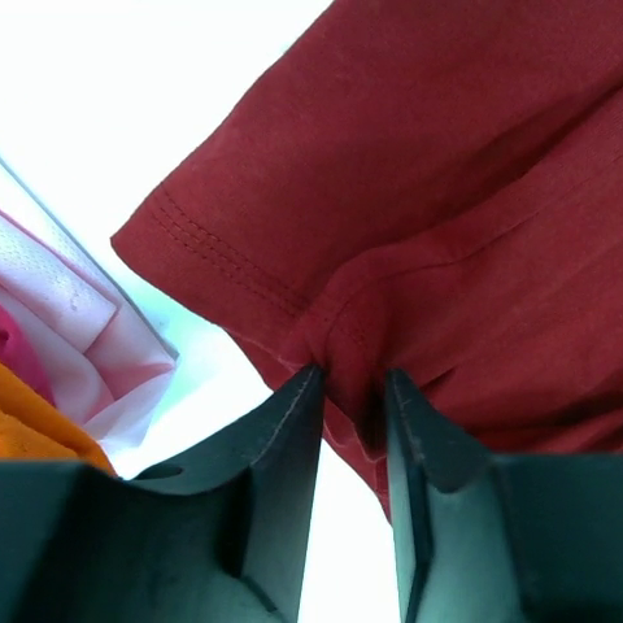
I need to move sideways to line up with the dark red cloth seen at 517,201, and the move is 0.047 meters right.
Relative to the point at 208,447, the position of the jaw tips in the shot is higher.
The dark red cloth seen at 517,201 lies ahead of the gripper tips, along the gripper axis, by 0.037 meters.
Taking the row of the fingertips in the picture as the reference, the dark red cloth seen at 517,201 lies above it.
